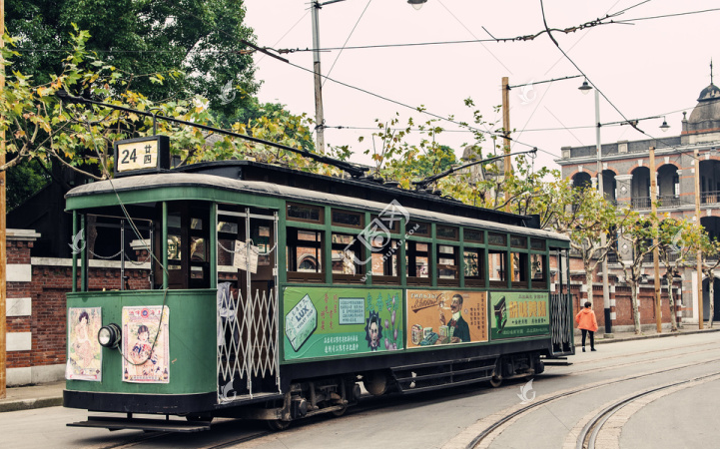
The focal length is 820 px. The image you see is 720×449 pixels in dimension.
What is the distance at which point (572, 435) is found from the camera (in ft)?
31.8

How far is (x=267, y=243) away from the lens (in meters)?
10.1

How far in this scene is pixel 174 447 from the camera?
30.4 ft

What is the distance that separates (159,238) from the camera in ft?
33.4

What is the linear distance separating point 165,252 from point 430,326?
17.6ft

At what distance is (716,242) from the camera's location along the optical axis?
163 ft

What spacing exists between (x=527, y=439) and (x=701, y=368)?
37.1 feet

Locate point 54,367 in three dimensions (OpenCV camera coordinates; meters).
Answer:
(-6.25, 2.93, 16.78)

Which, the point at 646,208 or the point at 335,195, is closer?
the point at 335,195

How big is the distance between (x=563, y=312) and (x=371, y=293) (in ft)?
24.6

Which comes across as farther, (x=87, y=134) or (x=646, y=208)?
(x=646, y=208)

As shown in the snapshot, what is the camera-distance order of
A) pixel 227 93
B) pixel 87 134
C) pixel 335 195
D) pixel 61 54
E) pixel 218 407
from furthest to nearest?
1. pixel 227 93
2. pixel 61 54
3. pixel 87 134
4. pixel 335 195
5. pixel 218 407

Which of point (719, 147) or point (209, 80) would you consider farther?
point (719, 147)

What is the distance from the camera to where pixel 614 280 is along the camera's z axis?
46.6 m

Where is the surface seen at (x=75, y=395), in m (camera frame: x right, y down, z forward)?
(-3.31, 1.99, 9.52)

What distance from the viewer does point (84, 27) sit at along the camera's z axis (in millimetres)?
21425

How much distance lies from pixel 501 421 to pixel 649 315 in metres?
38.5

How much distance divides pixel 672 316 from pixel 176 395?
41614mm

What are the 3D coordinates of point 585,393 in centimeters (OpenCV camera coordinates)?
(392, 294, 1404)

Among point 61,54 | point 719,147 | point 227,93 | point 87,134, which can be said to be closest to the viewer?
point 87,134

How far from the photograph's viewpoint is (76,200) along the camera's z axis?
9892 millimetres

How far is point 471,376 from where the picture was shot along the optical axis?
14.3m

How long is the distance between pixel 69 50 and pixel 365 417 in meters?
12.5
